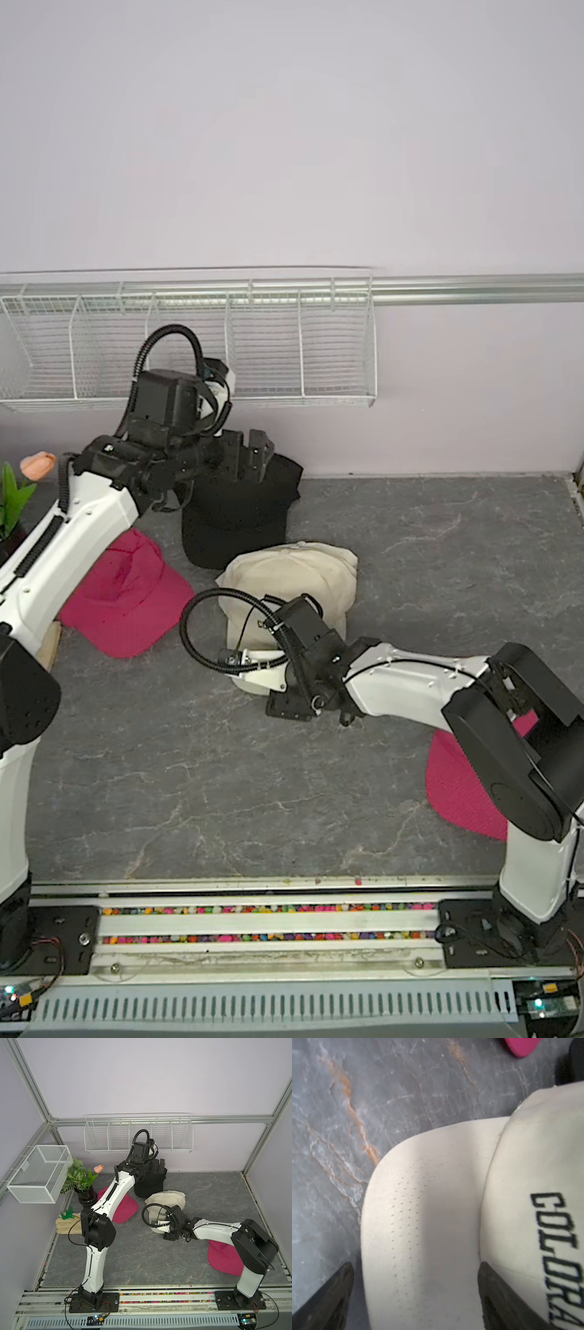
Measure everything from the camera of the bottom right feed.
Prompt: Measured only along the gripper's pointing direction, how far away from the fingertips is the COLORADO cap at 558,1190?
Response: Roughly 0.016 metres ahead of the tips.

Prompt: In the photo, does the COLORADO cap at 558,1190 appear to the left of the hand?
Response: no

